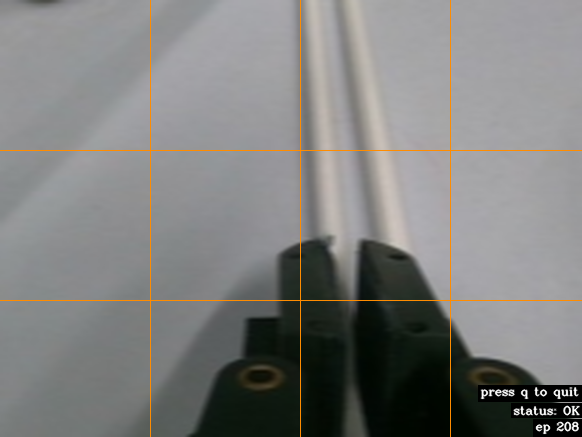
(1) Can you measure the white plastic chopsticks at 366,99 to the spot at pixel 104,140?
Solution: 6.3 centimetres
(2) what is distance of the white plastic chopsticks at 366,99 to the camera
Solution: 13.9 centimetres
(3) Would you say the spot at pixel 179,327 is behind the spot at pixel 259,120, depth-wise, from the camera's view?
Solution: no
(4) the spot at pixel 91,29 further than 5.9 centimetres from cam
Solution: yes
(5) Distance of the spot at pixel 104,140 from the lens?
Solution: 13.1 centimetres
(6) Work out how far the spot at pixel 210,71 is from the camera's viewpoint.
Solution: 14.2 centimetres
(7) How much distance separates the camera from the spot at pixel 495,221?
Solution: 12.6 centimetres
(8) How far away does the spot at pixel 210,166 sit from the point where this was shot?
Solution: 12.9 centimetres
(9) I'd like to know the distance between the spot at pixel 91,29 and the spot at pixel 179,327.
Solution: 8.3 centimetres
